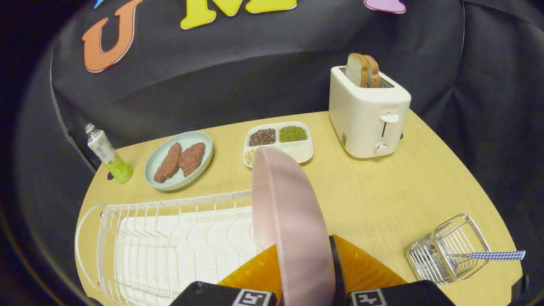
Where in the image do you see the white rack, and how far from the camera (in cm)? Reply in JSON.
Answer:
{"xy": [160, 249], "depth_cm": 30.4}

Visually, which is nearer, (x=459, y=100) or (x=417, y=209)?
(x=417, y=209)

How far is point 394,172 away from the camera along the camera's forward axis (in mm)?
365

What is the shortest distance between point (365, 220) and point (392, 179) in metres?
0.124

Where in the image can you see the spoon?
(492,255)

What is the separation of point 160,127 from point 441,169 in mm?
904

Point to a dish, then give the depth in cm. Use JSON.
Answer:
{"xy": [178, 160], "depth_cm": 50.1}

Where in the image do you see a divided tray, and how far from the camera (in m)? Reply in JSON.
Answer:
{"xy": [278, 143], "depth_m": 0.502}

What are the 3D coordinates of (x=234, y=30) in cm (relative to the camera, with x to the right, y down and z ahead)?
(-13.5, -41.1, 47.0)

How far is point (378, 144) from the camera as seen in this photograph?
36.5cm

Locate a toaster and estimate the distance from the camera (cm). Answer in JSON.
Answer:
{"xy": [367, 113], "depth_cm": 32.4}

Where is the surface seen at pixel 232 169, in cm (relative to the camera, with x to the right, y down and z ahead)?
(-9.6, 4.2, 46.7)

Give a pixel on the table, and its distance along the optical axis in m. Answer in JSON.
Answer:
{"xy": [381, 199], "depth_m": 0.323}

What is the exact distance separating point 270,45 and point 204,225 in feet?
1.840

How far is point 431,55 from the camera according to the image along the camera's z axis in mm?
491

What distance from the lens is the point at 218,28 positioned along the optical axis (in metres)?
0.457

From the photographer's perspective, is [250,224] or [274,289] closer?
[274,289]

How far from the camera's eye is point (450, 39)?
0.403 metres

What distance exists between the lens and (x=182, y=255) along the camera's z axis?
0.957ft

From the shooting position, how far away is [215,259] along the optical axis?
281 millimetres

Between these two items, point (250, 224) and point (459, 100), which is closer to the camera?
point (250, 224)

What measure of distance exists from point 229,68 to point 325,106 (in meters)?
0.366

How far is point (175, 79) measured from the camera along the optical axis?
55.5 centimetres
